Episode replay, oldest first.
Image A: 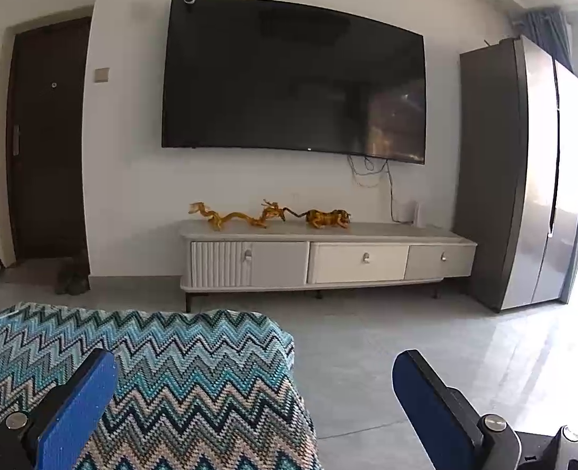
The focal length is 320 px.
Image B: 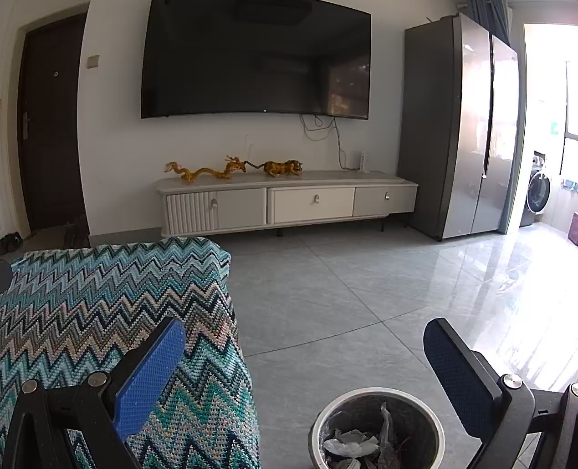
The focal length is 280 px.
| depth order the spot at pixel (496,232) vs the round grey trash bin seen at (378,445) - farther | The spot at pixel (496,232). |
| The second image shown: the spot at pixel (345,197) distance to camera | 6.1 ft. |
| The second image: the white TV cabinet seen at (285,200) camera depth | 5.6 ft. |
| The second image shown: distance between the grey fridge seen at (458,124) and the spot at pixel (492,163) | 1.9 ft. |
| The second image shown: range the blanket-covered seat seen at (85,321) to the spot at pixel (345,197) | 5.6 ft. |
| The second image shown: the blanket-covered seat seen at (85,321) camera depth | 1.2 ft. |
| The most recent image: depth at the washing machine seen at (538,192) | 7.4 ft. |
